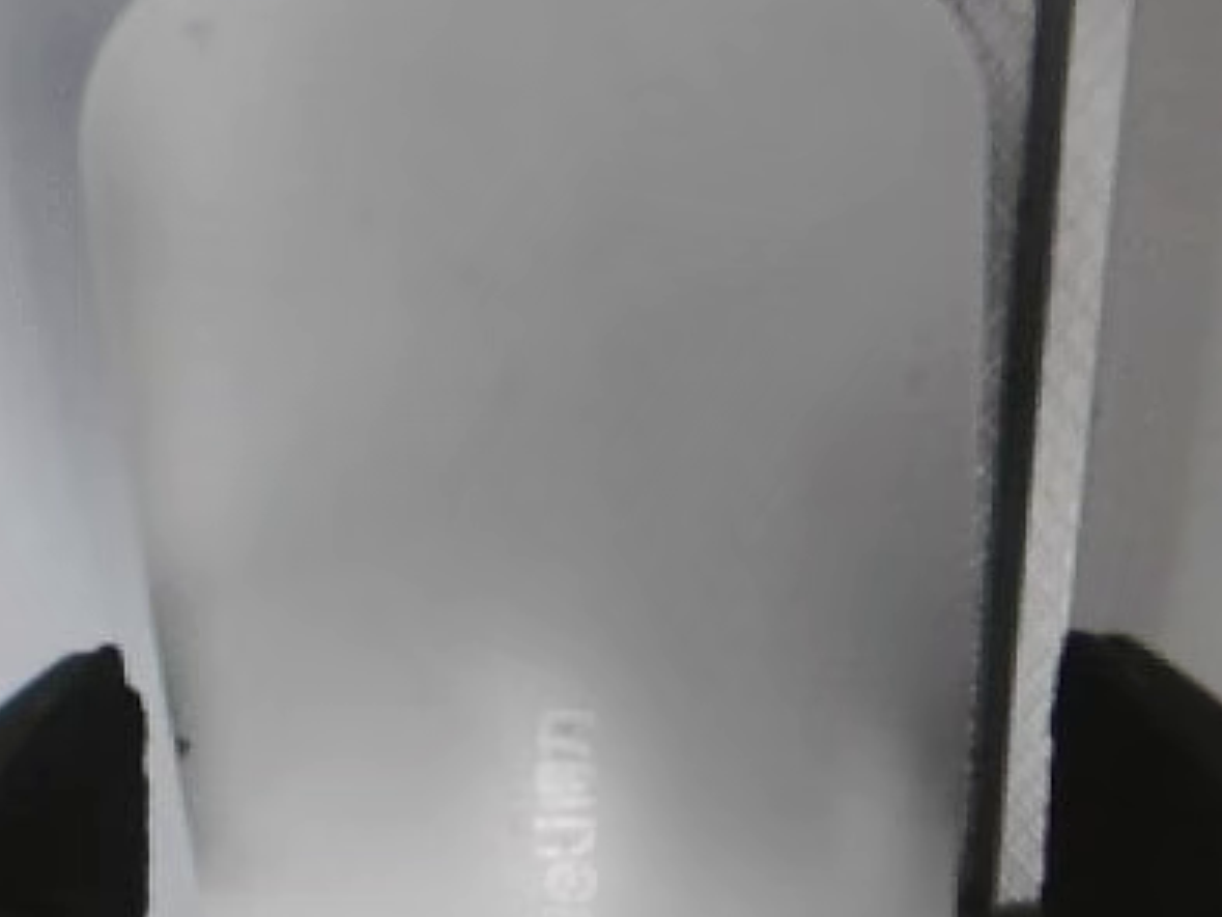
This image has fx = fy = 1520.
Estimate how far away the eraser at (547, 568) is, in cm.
11.8
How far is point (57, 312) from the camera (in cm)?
14.1
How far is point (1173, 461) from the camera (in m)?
0.150
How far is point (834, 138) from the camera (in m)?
0.108
